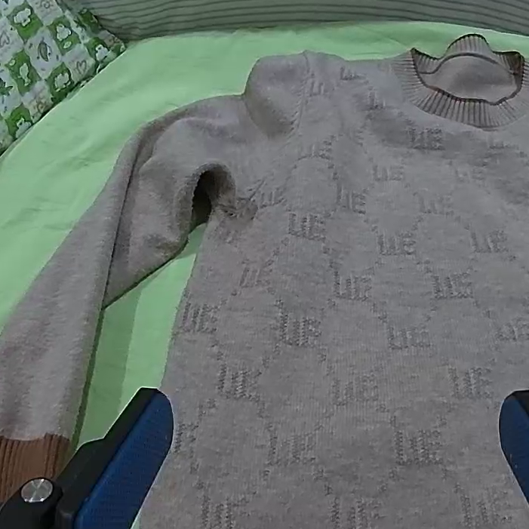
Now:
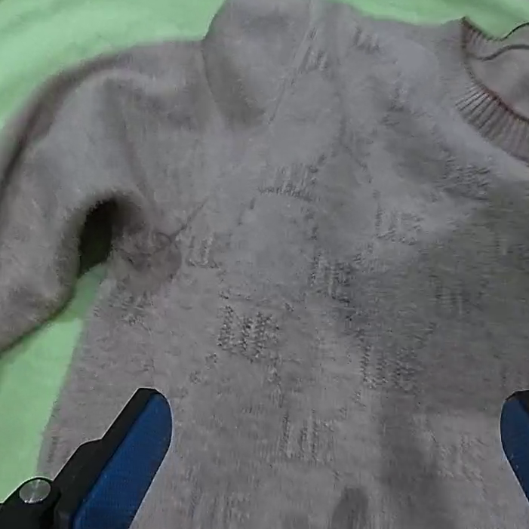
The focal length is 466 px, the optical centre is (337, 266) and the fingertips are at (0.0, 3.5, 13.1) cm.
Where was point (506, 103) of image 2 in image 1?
[449, 92]
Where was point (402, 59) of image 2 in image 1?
[372, 80]
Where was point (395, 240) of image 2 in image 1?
[387, 179]
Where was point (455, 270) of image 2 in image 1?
[429, 189]
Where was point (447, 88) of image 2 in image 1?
[407, 94]
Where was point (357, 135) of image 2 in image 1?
[352, 128]
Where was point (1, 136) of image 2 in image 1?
[117, 162]
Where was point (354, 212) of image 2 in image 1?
[358, 167]
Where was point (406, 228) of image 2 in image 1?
[393, 173]
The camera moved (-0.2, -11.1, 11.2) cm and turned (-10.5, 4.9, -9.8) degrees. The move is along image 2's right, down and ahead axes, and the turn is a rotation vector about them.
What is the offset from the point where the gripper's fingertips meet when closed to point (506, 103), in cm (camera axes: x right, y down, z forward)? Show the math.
Match in image 1: (449, 92)
Lens distortion: noticeable, but triangulation still works here
Without the rotation = (449, 92) rotated by (10.5, -4.9, 9.8) degrees = (453, 12)
Disparity in y = 12 - 103 = -91 px
Pixels from centre = 12 - 266 = -254 px
Depth = (focal length * move down - pixels from centre * move ahead) / disparity = (466 * (-11.1) - (-254) * 11.2) / (-91) = (-5172.6 - (-2844.8)) / (-91) = -2327.8 / (-91) = 25.6 cm
Right of the camera: about 10.3 cm
Down from the camera: about -9.9 cm
Offset = (right, down, depth) - fingertips = (10.3, -9.9, 25.6) - (0.0, 3.5, 13.1) = (10.3, -13.4, 12.5) cm
Between the fingers? no
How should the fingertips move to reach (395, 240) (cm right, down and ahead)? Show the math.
Match in image 1: (387, 179)
Lens distortion: small
Without the rotation = (387, 179) rotated by (10.5, -4.9, 9.8) degrees = (371, 95)
Disparity in y = 95 - 240 = -145 px
Pixels from centre = 95 - 266 = -171 px
Depth = (focal length * move down - pixels from centre * move ahead) / disparity = (466 * (-11.1) - (-171) * 11.2) / (-145) = (-5172.6 - (-1915.2)) / (-145) = -3257.4 / (-145) = 22.5 cm
Right of the camera = (x - centre x) * depth / focal length = (395 - 337) * 22.5 / 466 = 2.8 cm
Down from the camera = (y - centre y) * depth / focal length = (240 - 266) * 22.5 / 466 = -1.3 cm
Offset = (right, down, depth) - fingertips = (2.8, -1.3, 22.5) - (0.0, 3.5, 13.1) = (2.8, -4.8, 9.4) cm
Between the fingers? no
